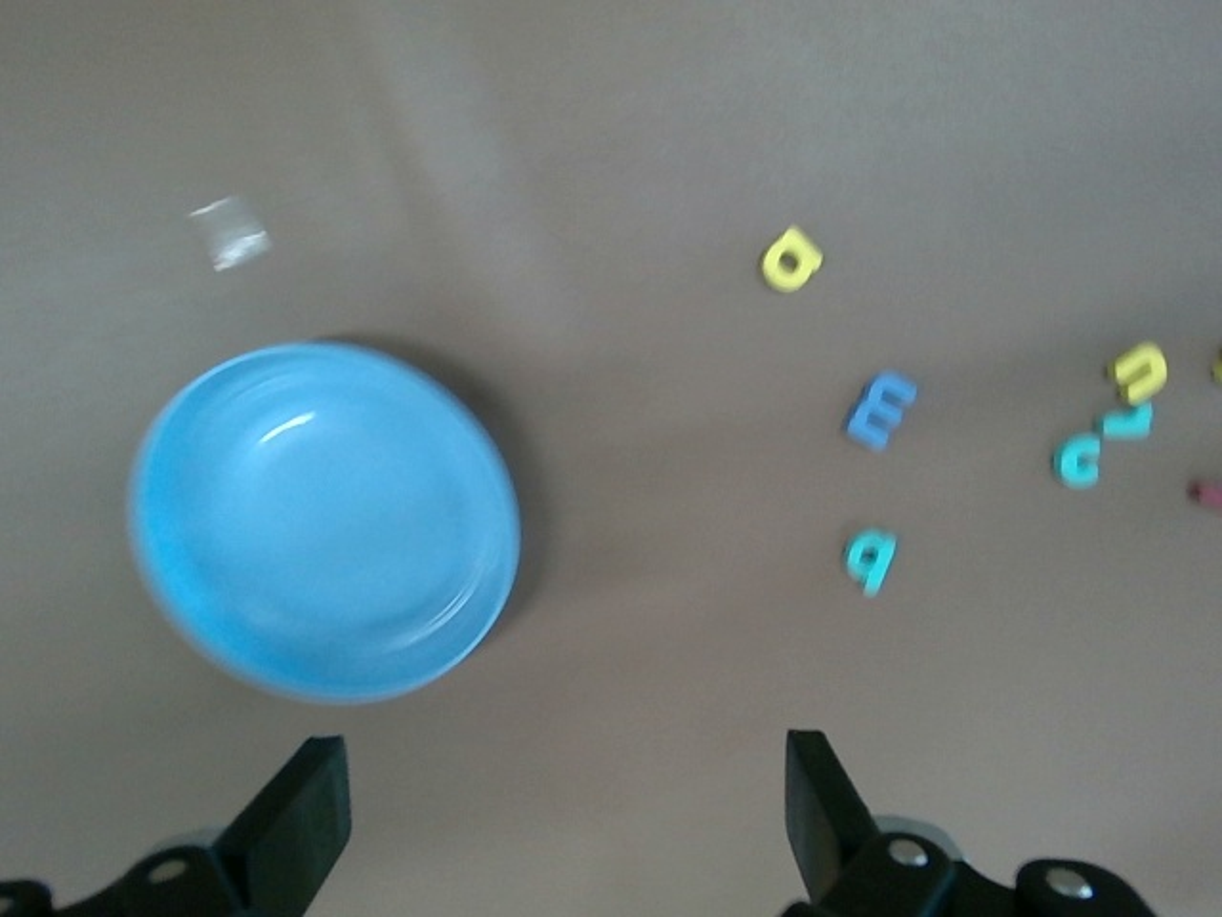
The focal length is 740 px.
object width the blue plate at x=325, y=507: 19.7 centimetres
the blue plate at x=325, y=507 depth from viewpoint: 40.2 centimetres
